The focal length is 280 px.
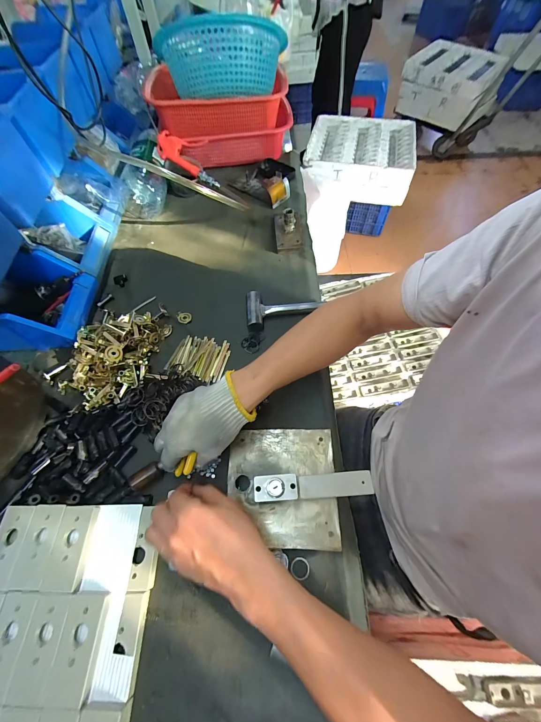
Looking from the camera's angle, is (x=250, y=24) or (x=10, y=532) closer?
(x=10, y=532)

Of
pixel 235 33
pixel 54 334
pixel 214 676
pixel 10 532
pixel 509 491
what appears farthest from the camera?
pixel 235 33

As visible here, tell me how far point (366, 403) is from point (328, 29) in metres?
2.342

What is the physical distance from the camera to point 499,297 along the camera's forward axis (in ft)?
0.832

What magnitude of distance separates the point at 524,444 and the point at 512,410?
0.031 metres

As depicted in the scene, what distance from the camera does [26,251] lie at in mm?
500

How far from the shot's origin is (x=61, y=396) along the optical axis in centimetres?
48.9

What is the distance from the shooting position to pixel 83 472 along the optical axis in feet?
1.323

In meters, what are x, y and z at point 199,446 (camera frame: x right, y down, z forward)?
(-0.087, 0.104, 0.336)

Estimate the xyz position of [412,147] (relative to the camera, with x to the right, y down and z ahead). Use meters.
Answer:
(0.758, -1.136, 1.475)

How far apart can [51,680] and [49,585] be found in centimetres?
8.8

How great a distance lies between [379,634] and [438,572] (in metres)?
0.288

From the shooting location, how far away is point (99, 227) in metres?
0.618

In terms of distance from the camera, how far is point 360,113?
70.90 inches

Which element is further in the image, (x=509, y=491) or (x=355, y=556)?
(x=355, y=556)

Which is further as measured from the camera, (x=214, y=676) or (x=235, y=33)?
(x=235, y=33)

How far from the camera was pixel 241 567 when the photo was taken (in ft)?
0.895

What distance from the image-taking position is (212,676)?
1.023ft

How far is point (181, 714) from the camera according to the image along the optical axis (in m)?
0.299

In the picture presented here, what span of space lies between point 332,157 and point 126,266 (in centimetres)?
131.6

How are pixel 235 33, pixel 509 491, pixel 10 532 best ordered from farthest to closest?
pixel 235 33, pixel 10 532, pixel 509 491

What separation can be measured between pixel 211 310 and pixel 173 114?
55.1 cm

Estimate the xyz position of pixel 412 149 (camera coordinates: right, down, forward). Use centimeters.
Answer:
(75.1, -111.3, 146.2)
